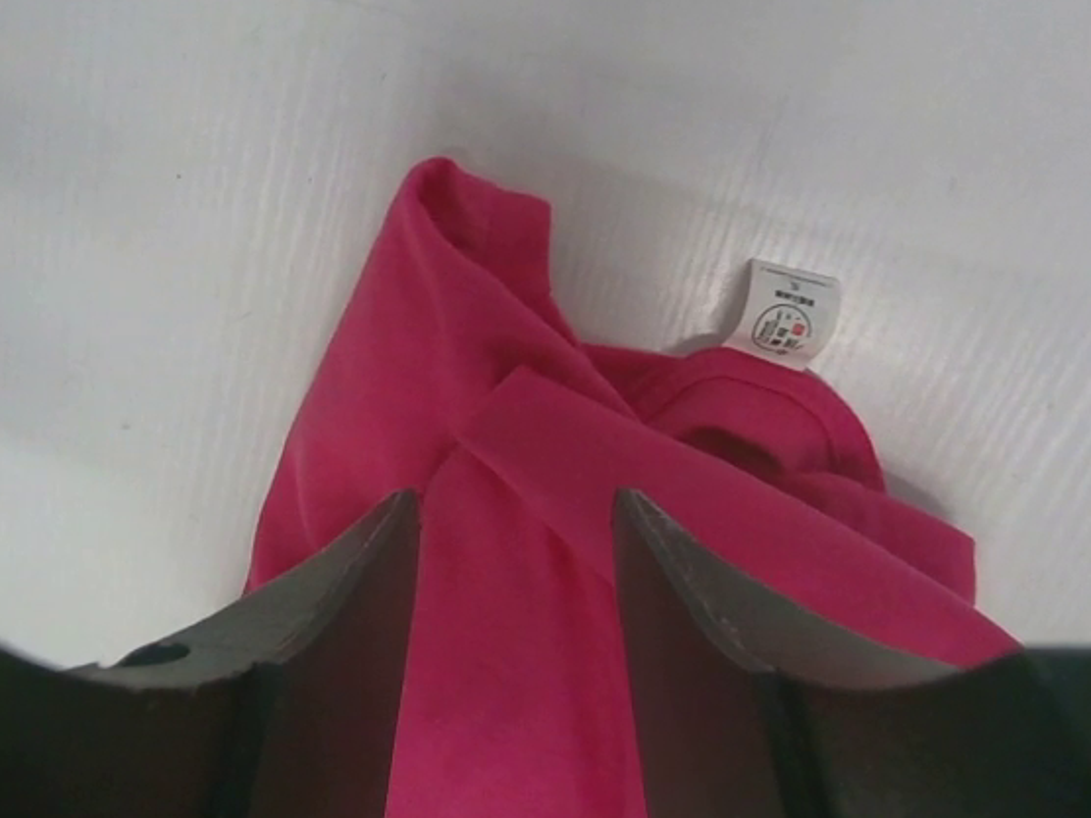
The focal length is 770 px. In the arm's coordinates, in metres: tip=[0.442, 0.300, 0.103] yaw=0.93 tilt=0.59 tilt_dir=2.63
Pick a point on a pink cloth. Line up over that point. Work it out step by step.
Pink cloth: at (460, 391)
Where the gripper would land: (523, 464)
Error right in the picture ≈ -0.017 m
Error up in the picture ≈ 0.012 m
Picture right, in the arm's axes = (cos(yaw), sin(yaw)) = (cos(0.93), sin(0.93)) = (0.598, 0.802)
Picture up, in the arm's axes = (-sin(yaw), cos(yaw)) = (-0.802, 0.598)
Move = error right × picture right + error up × picture up = -0.017 × (0.598, 0.802) + 0.012 × (-0.802, 0.598) = (-0.020, -0.006) m
New position = tip + move = (0.442, 0.300) + (-0.020, -0.006) = (0.422, 0.294) m
Distance to move = √((-0.020)² + (-0.006)²) = 0.021 m
Lined up before the move (within 0.02 m)? 0.021 ≥ 0.02, so no
